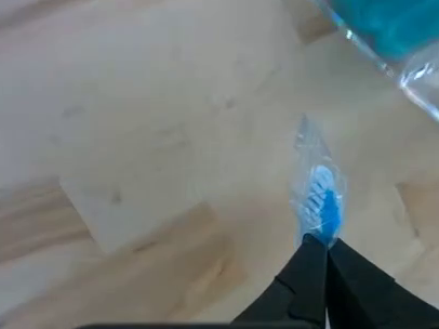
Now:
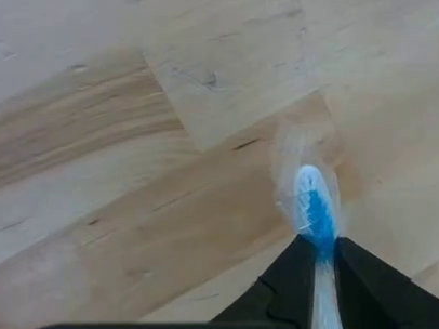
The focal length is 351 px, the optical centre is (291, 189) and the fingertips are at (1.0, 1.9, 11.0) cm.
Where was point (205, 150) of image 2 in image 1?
[111, 253]
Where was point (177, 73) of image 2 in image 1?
[87, 192]
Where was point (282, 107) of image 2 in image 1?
[176, 215]
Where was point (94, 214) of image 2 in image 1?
[3, 316]
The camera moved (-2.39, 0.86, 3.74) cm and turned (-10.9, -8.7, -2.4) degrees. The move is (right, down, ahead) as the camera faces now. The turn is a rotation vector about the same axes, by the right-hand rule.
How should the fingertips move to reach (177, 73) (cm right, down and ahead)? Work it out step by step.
In image 1: (87, 192)
Lens distortion: small
With the camera's turn undone = (87, 192) rotated by (10.9, 8.7, 2.4) degrees = (152, 120)
Parallax in y = 120 − 73 = 47 px
Pixels from centre = 120 − 189 = -69 px
Depth = (focal length × move down − pixels from centre × move ahead) ÷ parallax = (351 × 0.86 − (-69) × 3.74) ÷ 47 = (301.86 − (-258.06)) ÷ 47 = 559.92 ÷ 47 = 11.9 cm
Right of the camera = (x − centre x) × depth ÷ focal length = (177 − 291) × 11.9 ÷ 351 = -3.9 cm
Down from the camera = (y − centre y) × depth ÷ focal length = (73 − 189) × 11.9 ÷ 351 = -3.9 cm
Offset = (right, down, depth) − fingertips = (-3.9, -3.9, 11.9) − (1.0, 1.9, 11.0) = (-4.9, -5.8, 0.9) cm
Between the fingers? no
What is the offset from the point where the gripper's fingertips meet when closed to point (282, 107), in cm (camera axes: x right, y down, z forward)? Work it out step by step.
In image 1: (176, 215)
Lens distortion: small
With the camera's turn undone = (176, 215) rotated by (10.9, 8.7, 2.4) degrees = (233, 145)
Parallax in x = 233 − 282 = -49 px
Pixels from centre = 233 − 291 = -58 px
Depth = (focal length × move right − pixels from centre × move ahead) ÷ parallax = (351 × (-2.39) − (-58) × 3.74) ÷ (-49) = (-838.89 − (-216.92)) ÷ (-49) = -621.97 ÷ (-49) = 12.7 cm
Right of the camera = (x − centre x) × depth ÷ focal length = (282 − 291) × 12.7 ÷ 351 = -0.3 cm
Down from the camera = (y − centre y) × depth ÷ focal length = (107 − 189) × 12.7 ÷ 351 = -3.0 cm
Offset = (right, down, depth) − fingertips = (-0.3, -3.0, 12.7) − (1.0, 1.9, 11.0) = (-1.3, -4.9, 1.7) cm
Between the fingers? no
